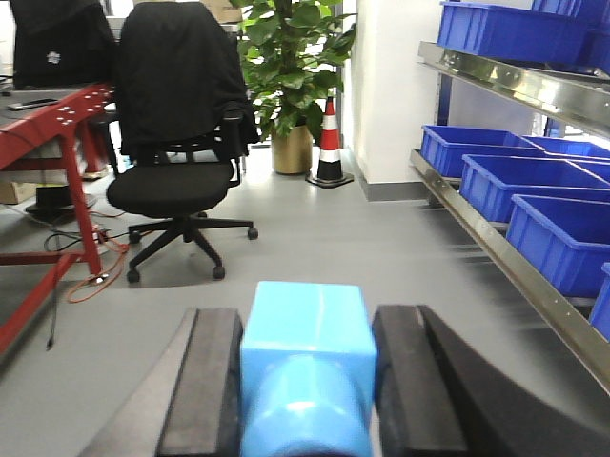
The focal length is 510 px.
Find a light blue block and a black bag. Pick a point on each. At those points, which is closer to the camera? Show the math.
Light blue block: at (308, 343), depth ≈ 9.9 cm
Black bag: at (69, 52), depth ≈ 214.9 cm
Compare the depths: 9.9 < 214.9
Closer to the camera: light blue block
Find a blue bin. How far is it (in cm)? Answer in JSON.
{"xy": [559, 233], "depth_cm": 138.5}
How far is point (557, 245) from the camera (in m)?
1.41
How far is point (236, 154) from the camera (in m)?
2.32
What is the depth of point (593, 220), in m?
1.70
